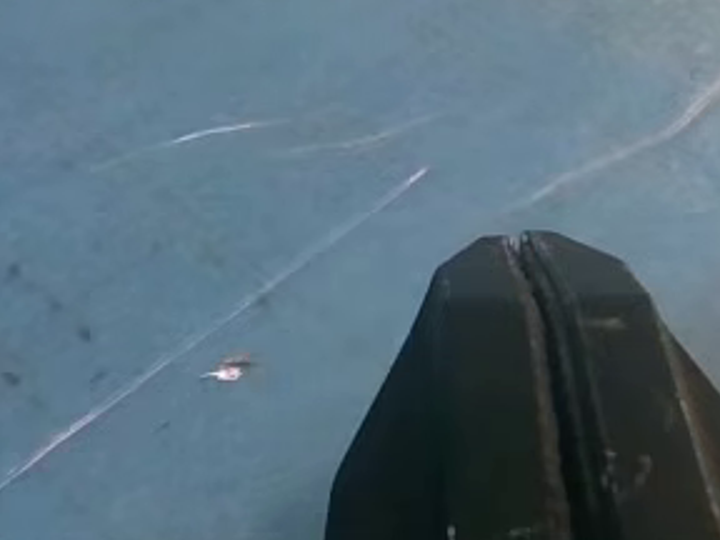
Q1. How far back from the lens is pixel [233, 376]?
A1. 15.1 centimetres

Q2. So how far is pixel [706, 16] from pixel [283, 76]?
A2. 10.8 centimetres

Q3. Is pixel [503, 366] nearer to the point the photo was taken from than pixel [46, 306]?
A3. Yes

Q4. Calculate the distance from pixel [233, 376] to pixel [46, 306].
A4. 3.2 centimetres

